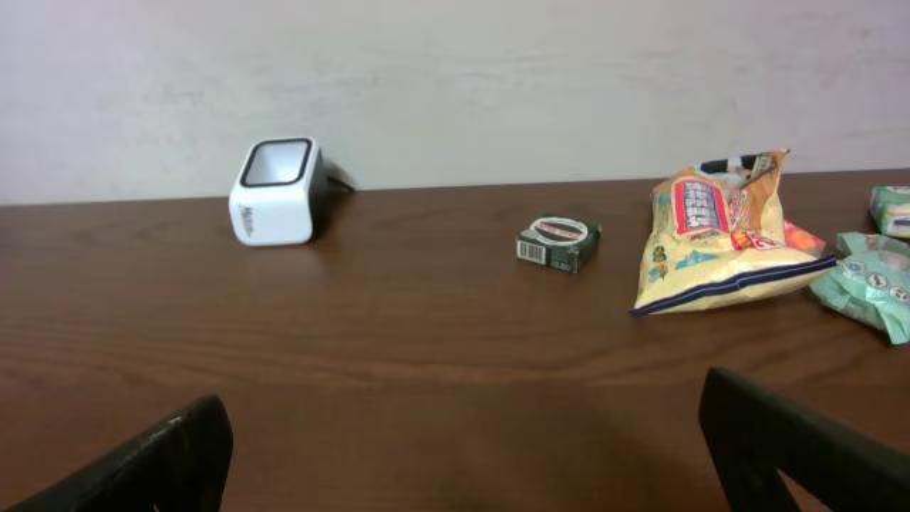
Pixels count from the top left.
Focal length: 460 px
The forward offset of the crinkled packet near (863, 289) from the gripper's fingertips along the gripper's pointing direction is twenty-two centimetres.
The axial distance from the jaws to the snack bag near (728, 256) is twenty-four centimetres.
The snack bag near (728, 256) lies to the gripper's right.
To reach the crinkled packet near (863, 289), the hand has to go right.
